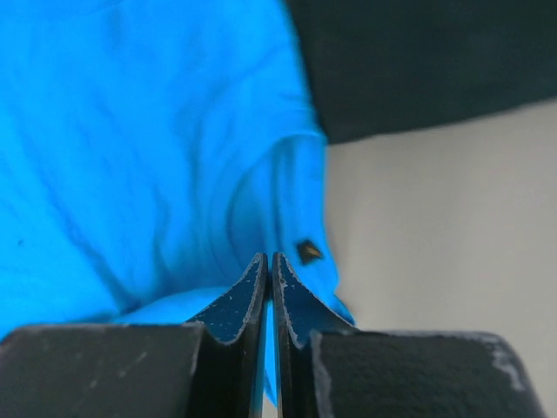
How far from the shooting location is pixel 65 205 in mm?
252

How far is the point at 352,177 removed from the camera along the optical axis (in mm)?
254

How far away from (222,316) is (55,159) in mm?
227

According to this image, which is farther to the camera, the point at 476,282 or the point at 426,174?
the point at 476,282

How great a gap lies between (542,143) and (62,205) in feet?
1.184

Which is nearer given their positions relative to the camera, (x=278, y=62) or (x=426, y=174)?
(x=278, y=62)

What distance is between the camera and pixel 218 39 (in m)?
0.219

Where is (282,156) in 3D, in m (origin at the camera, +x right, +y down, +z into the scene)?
(0.003, -0.039, 0.239)

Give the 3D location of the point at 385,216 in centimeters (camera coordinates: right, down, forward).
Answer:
(8.3, 0.3, 26.4)

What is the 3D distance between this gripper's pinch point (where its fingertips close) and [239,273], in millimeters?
129

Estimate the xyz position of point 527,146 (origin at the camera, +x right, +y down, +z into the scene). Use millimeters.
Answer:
(186, -49, 251)

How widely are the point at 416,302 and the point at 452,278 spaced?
0.036m

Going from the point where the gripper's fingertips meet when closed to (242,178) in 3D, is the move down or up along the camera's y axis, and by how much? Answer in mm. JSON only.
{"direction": "up", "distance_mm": 45}

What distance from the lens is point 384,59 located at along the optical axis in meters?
0.197

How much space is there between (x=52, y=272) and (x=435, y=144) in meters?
0.311

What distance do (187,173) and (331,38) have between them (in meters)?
0.131

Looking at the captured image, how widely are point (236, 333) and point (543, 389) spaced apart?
0.393 m

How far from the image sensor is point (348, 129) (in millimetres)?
210

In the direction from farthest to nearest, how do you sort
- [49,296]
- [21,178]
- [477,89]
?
1. [49,296]
2. [21,178]
3. [477,89]

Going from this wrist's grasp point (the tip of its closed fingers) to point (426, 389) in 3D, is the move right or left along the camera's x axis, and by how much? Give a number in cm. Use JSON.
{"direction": "right", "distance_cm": 1.7}

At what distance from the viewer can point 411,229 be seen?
0.268 m

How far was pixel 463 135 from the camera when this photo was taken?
247mm

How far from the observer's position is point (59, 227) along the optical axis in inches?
10.12

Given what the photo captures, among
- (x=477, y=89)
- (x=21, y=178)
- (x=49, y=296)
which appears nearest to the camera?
(x=477, y=89)

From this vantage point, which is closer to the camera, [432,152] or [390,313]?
[432,152]

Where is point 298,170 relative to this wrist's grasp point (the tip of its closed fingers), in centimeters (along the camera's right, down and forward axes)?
(1.8, -4.9, 8.7)

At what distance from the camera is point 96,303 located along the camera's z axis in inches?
10.91
